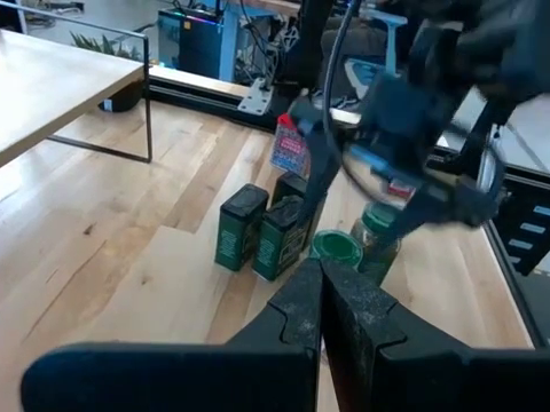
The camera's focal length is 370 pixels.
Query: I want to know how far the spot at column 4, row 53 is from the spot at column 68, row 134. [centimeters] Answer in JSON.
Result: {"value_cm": 17.3}
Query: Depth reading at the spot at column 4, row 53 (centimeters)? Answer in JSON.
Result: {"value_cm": 42.2}
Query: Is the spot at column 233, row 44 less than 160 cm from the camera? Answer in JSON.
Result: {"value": false}
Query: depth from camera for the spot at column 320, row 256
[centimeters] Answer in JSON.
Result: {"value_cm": 31.2}
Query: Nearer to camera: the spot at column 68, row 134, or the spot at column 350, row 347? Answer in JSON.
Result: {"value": "spot at column 350, row 347"}
